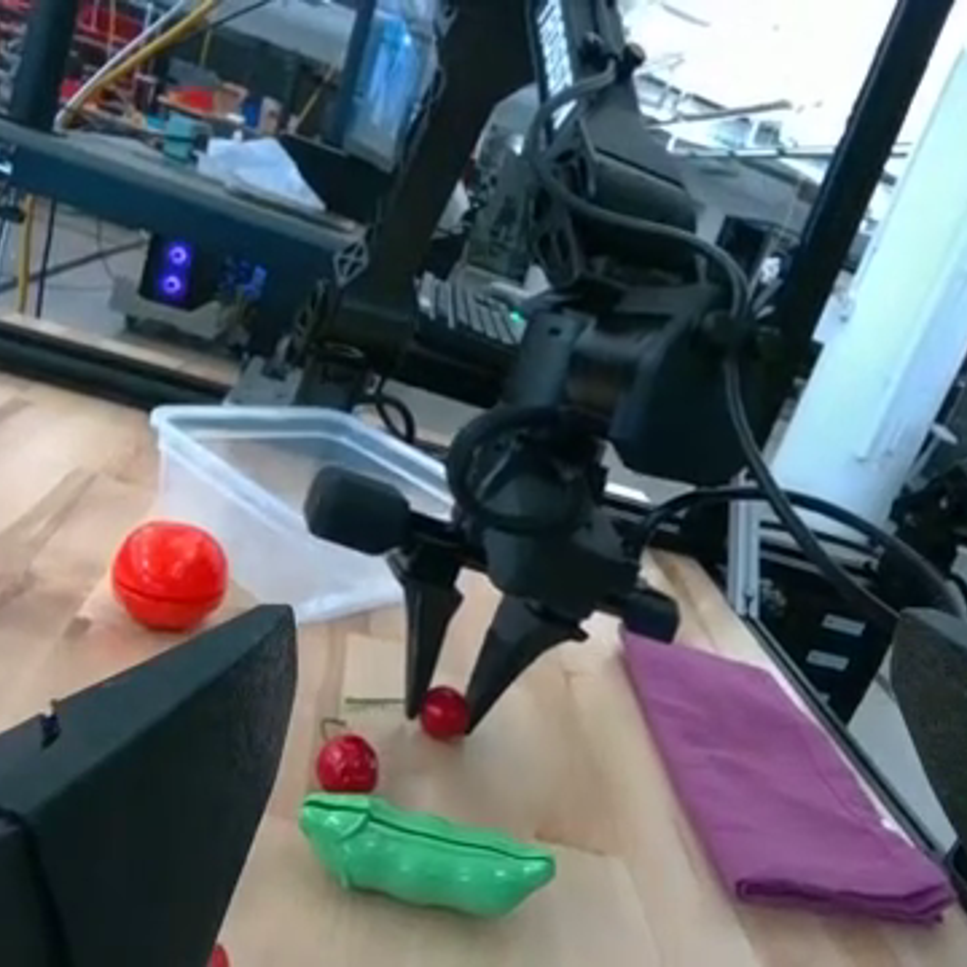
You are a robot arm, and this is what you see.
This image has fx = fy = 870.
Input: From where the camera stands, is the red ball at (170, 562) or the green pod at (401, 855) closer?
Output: The green pod is closer.
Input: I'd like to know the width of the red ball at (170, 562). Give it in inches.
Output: It measures about 2.1 in.
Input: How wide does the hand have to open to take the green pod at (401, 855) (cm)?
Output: Close to 3.1 cm.
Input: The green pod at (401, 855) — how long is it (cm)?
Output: Somewhere around 8.8 cm.
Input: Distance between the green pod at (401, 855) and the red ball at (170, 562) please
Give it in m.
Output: My estimate is 0.200 m.
